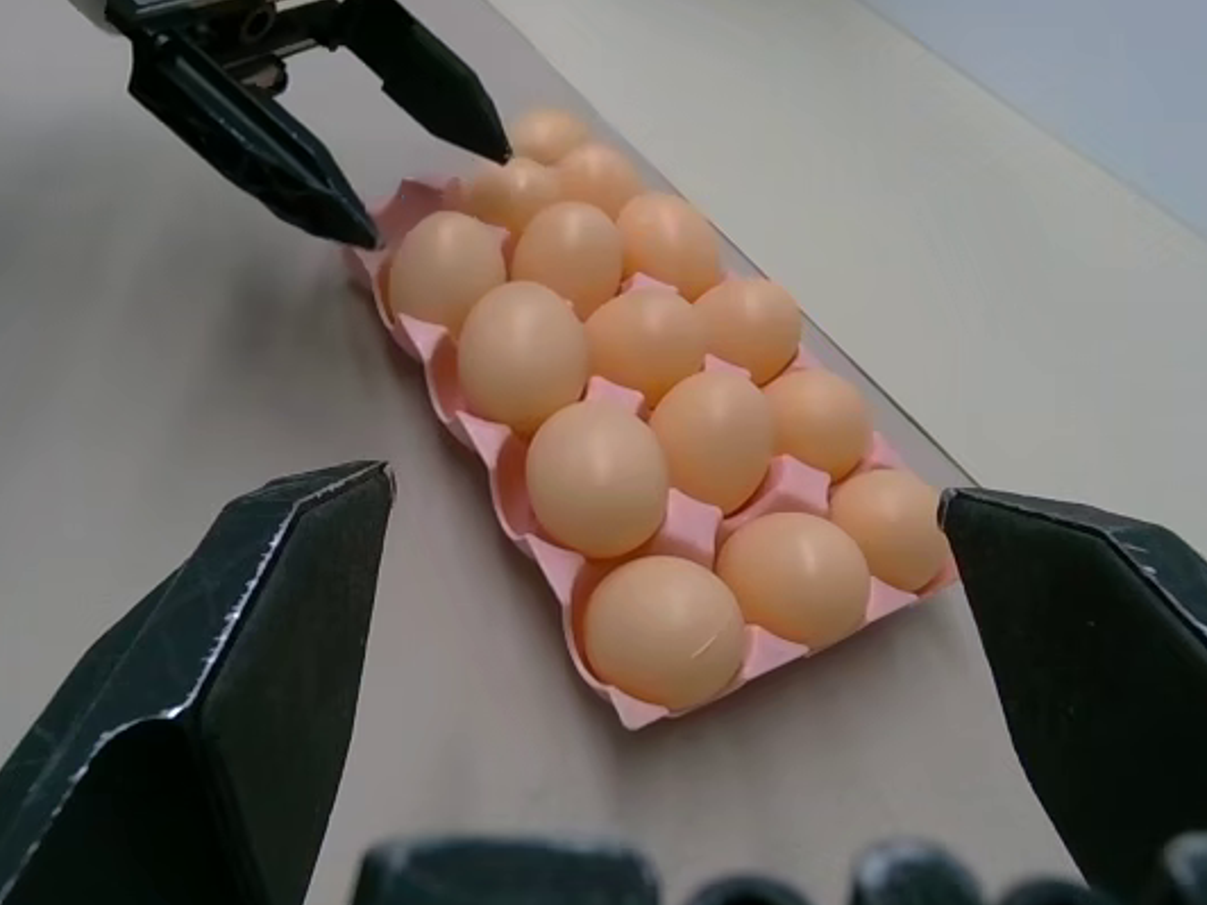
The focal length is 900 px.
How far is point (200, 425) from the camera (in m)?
0.277
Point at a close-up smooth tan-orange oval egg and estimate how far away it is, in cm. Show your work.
Position in the image: (520, 341)
Opposite edges: (459, 357), (586, 357)
Span in pixels = 586 - 459 = 127 px
Real span ≈ 3.8 cm
Distance = focal length * real span / span in pixels = 900 * 3.8 / 127 = 26.9 cm
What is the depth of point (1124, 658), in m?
0.070
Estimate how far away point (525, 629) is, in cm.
25.7
